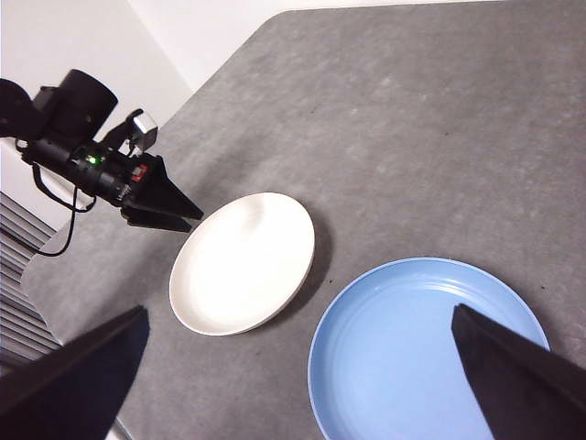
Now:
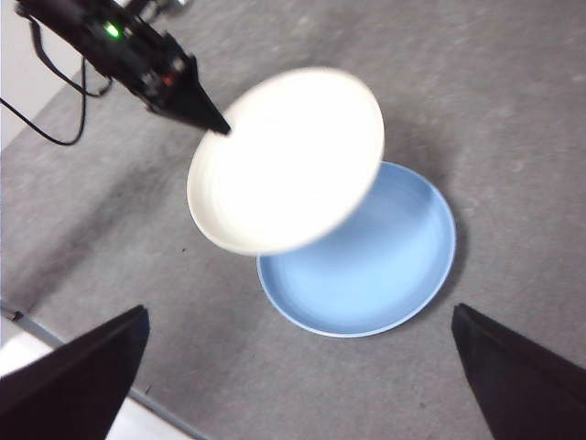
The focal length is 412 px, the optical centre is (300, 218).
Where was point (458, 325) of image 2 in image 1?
on the gripper
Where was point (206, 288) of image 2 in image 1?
[252, 382]
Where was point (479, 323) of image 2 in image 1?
on the gripper
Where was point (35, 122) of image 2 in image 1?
hidden
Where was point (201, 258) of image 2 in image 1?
[252, 345]
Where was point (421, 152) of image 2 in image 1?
[516, 252]
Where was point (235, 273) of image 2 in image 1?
[285, 370]
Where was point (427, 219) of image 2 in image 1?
hidden
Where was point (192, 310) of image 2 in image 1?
[235, 406]
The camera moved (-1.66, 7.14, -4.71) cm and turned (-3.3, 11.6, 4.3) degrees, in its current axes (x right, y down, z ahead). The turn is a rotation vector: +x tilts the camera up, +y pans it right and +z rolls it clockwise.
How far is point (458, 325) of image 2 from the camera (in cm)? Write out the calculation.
Same point in image 1: it moves with the camera, so can't triangulate
Depth: about 11.8 cm
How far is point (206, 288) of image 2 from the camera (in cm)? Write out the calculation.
Same point in image 1: (252, 382)
Lens distortion: small
Without the rotation = (252, 382) rotated by (3.3, -11.6, -4.3) degrees = (178, 368)
Disparity in y = 368 - 288 = 80 px
Pixels from centre = 368 - 218 = 150 px
Depth = (focal length * move down - pixels from centre * move ahead) / disparity = (412 * 7.14 - 150 * (-4.71)) / 80 = (2941.68 - (-706.5)) / 80 = 3648.18 / 80 = 45.6 cm
